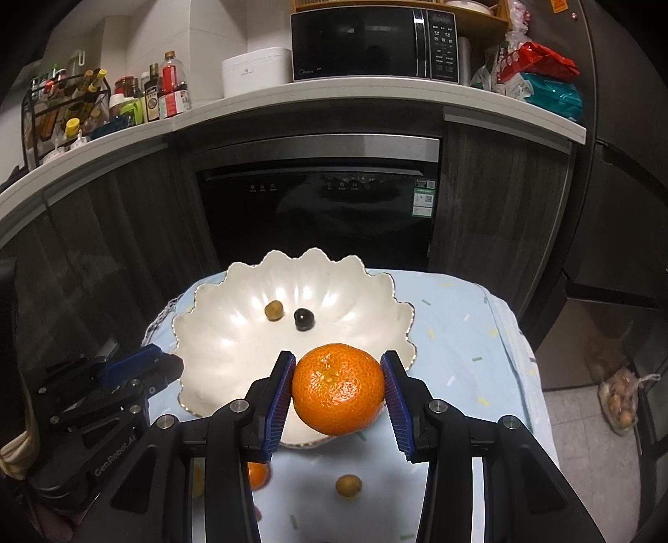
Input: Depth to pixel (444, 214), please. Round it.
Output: Around 0.50 m
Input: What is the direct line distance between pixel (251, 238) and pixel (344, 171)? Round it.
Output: Around 0.30 m
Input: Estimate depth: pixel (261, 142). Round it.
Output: Around 0.47 m
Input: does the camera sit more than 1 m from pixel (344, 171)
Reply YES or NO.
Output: NO
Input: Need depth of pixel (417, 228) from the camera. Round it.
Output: Around 0.54 m
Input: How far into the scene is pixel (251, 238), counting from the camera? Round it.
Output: Around 0.64 m
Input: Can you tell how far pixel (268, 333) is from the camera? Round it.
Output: Around 0.33 m
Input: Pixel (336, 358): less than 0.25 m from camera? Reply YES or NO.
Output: YES
